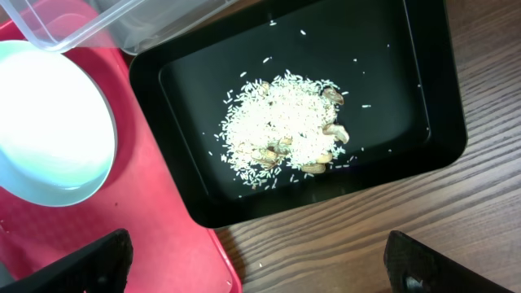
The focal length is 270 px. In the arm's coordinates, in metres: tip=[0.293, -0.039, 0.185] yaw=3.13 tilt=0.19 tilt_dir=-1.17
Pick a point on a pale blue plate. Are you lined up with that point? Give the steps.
Pale blue plate: pixel (49, 129)
Going straight down, the gripper lands at: (273, 134)
Offset right in the image ≈ -0.260 m
Offset up in the image ≈ -0.002 m
Image right, in the arm's axes = (cos(yaw), sin(yaw)) = (cos(3.13), sin(3.13)) = (-1.000, 0.012)
Image up, in the arm's axes = (-sin(yaw), cos(yaw)) = (-0.012, -1.000)
Move = offset right · image right + offset up · image up = -0.260 · (-1.000, 0.012) + (-0.002) · (-0.012, -1.000) = (0.260, -0.001) m
New position = tip + move = (0.293, -0.039) + (0.260, -0.001) = (0.553, -0.040) m
Distance to move = √(0.260² + (-0.001)²) = 0.260 m
Lined up (within 0.02 m)? 0.260 ≥ 0.02, so no
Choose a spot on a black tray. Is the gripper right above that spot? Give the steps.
Black tray: pixel (407, 97)
Going straight down, the gripper lands at: (273, 134)
Offset right in the image ≈ 0.131 m
Offset up in the image ≈ 0.042 m
Image right, in the arm's axes = (cos(yaw), sin(yaw)) = (cos(3.13), sin(3.13)) = (-1.000, 0.012)
Image up, in the arm's axes = (-sin(yaw), cos(yaw)) = (-0.012, -1.000)
Move = offset right · image right + offset up · image up = 0.131 · (-1.000, 0.012) + 0.042 · (-0.012, -1.000) = (-0.132, -0.040) m
New position = tip + move = (0.293, -0.039) + (-0.132, -0.040) = (0.161, -0.079) m
Distance to move = √((-0.132)² + (-0.040)²) = 0.138 m
Lined up (within 0.02 m)? 0.138 ≥ 0.02, so no
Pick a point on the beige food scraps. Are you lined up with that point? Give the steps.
Beige food scraps: pixel (284, 129)
Going straight down, the gripper lands at: (273, 134)
Offset right in the image ≈ 0.011 m
Offset up in the image ≈ 0.006 m
Image right, in the arm's axes = (cos(yaw), sin(yaw)) = (cos(3.13), sin(3.13)) = (-1.000, 0.012)
Image up, in the arm's axes = (-sin(yaw), cos(yaw)) = (-0.012, -1.000)
Move = offset right · image right + offset up · image up = 0.011 · (-1.000, 0.012) + 0.006 · (-0.012, -1.000) = (-0.011, -0.006) m
New position = tip + move = (0.293, -0.039) + (-0.011, -0.006) = (0.282, -0.045) m
Distance to move = √((-0.011)² + (-0.006)²) = 0.013 m
Lined up (within 0.02 m)? 0.013 < 0.02, so yes
